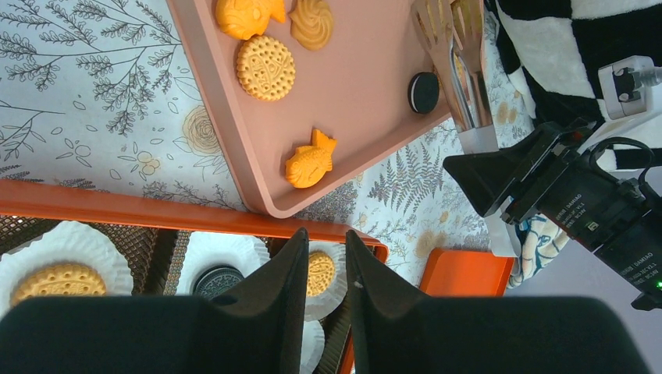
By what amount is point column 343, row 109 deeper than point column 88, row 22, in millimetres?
roughly 121 millimeters
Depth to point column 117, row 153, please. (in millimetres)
roughly 233 millimeters
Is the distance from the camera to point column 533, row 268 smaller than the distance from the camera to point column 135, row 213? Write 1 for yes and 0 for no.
0
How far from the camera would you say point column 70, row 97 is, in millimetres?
roughly 210 millimeters
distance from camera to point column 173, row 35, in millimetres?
roughly 237 millimeters
